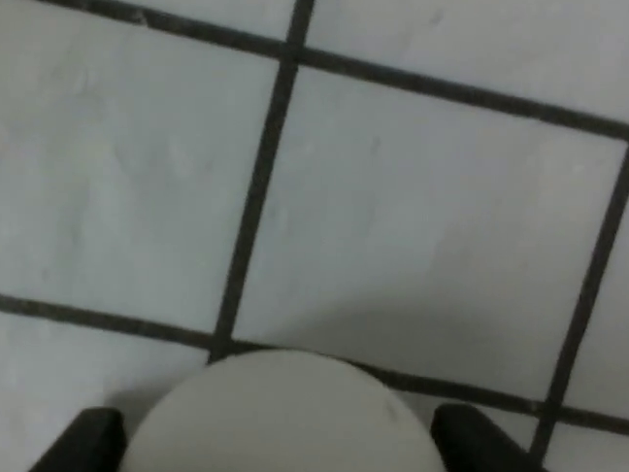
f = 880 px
Point x=88, y=0 is at a depth of 105 millimeters.
In this image, the depth of point x=122, y=377 is roughly 113 millimeters.
Relative to the camera, point x=518, y=371 sits at a depth of 121 millimeters.
Looking through the camera, point x=504, y=409 is about 122 millimeters away.
